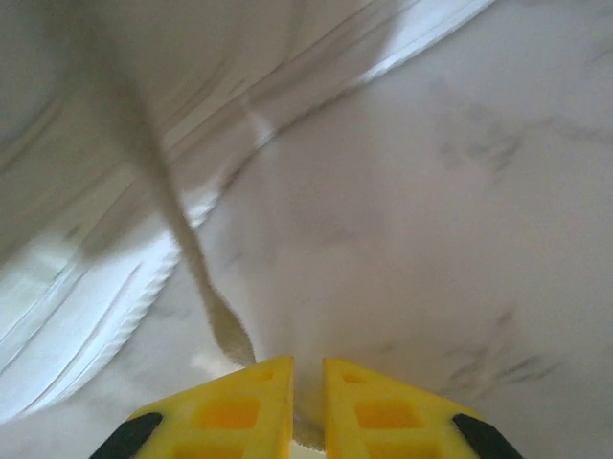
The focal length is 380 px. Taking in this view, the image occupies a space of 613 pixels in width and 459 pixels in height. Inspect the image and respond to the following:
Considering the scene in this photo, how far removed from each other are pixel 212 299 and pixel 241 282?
11 millimetres

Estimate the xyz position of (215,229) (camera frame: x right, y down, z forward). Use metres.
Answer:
(-0.027, -0.001, 0.111)

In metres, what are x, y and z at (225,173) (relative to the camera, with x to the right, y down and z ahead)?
(-0.024, -0.017, 0.111)

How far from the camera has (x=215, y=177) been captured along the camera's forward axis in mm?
112

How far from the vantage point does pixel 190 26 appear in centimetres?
12.1

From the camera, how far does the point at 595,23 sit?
86 mm

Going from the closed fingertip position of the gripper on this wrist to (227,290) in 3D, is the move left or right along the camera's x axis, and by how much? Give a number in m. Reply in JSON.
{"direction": "left", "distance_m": 0.023}

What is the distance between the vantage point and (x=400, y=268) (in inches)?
3.66

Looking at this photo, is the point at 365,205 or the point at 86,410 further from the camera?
the point at 86,410

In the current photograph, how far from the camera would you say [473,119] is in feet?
0.301

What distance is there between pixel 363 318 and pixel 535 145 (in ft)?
0.189

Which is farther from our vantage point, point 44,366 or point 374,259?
point 44,366

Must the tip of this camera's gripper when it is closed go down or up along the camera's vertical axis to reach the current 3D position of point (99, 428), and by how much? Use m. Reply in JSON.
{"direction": "down", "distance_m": 0.025}

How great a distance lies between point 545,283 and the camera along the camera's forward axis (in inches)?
3.26

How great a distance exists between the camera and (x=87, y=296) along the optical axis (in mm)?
118

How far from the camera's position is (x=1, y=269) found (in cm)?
13.0

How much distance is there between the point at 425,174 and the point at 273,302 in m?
0.052

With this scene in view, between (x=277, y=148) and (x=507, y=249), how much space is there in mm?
65

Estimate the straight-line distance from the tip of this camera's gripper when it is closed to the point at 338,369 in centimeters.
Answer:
1.4

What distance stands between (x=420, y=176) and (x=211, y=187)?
0.059 m

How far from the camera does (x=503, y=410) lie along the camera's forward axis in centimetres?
8.2

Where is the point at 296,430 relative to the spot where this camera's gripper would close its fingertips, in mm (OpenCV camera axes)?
(-3, 15, 2)

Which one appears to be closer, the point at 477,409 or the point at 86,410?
the point at 477,409

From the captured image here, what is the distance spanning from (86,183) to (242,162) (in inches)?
2.24

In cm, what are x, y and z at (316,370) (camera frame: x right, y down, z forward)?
(0.3, 3.5, 9.7)
